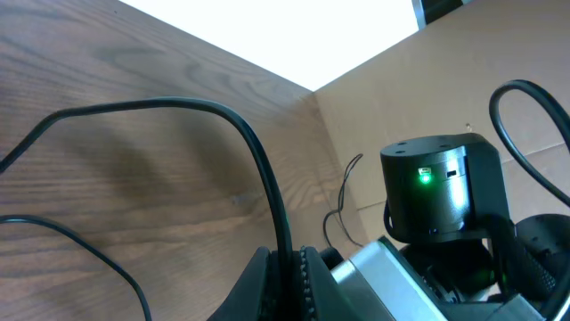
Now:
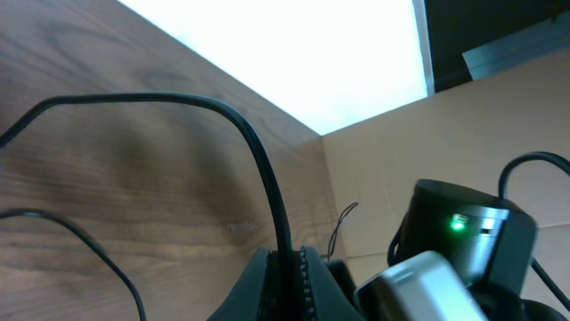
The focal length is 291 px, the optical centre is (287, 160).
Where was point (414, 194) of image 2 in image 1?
moved
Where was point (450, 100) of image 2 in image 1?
[442, 30]
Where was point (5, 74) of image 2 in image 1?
out of view
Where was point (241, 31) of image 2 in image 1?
out of view
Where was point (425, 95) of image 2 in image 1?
[416, 29]
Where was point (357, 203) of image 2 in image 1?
[361, 155]
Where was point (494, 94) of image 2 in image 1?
[490, 14]
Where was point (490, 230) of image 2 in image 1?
moved
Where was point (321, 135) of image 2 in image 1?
[314, 91]
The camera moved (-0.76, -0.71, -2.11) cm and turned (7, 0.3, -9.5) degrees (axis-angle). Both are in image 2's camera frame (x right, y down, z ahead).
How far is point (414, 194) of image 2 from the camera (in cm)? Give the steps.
Same point in image 1: it moved, so can't triangulate
Depth by eye ≈ 19.2 cm
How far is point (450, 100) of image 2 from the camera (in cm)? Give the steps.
Same point in image 1: (442, 30)
Lens distortion: small
Corrected for the turn = (442, 30) rotated by (-7, -0.3, 9.5) degrees = (450, 96)
Disparity in y = 96 - 100 = -4 px, too small to triangulate
Depth by eye ≈ 83.8 cm
